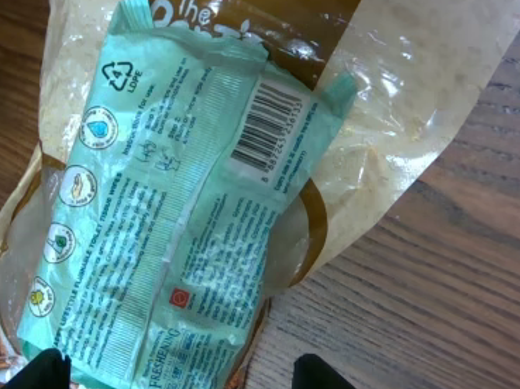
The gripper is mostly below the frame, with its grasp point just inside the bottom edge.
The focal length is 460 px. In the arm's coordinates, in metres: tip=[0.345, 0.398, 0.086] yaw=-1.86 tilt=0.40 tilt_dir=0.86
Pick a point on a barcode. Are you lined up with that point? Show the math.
Barcode: at (274, 110)
Spot straight below the gripper: (253, 281)
Gap right in the picture ≈ 0.003 m
Gap up in the picture ≈ 0.051 m
Picture right, in the arm's axes = (cos(yaw), sin(yaw)) = (cos(-1.86), sin(-1.86)) = (-0.285, -0.958)
Picture up, in the arm's axes = (-sin(yaw), cos(yaw)) = (0.958, -0.285)
Move = gap right · picture right + gap up · picture up = 0.003 · (-0.285, -0.958) + 0.051 · (0.958, -0.285) = (0.048, -0.017) m
Goal = tip + move = (0.345, 0.398) + (0.048, -0.017) = (0.393, 0.381) m
Length of the move = √(0.048² + (-0.017)²) = 0.051 m
Lined up (within 0.02 m)? 0.051 ≥ 0.02, so no
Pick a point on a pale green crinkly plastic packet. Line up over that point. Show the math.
Pale green crinkly plastic packet: at (207, 131)
Spot straight below the gripper: (253, 281)
Gap right in the picture ≈ -0.016 m
Gap up in the picture ≈ 0.045 m
Picture right, in the arm's axes = (cos(yaw), sin(yaw)) = (cos(-1.86), sin(-1.86)) = (-0.285, -0.958)
Picture up, in the arm's axes = (-sin(yaw), cos(yaw)) = (0.958, -0.285)
Move = gap right · picture right + gap up · picture up = -0.016 · (-0.285, -0.958) + 0.045 · (0.958, -0.285) = (0.048, 0.003) m
Goal = tip + move = (0.345, 0.398) + (0.048, 0.003) = (0.393, 0.401) m
Length of the move = √(0.048² + 0.003²) = 0.048 m
Already lined up (within 0.02 m)? 0.048 ≥ 0.02, so no
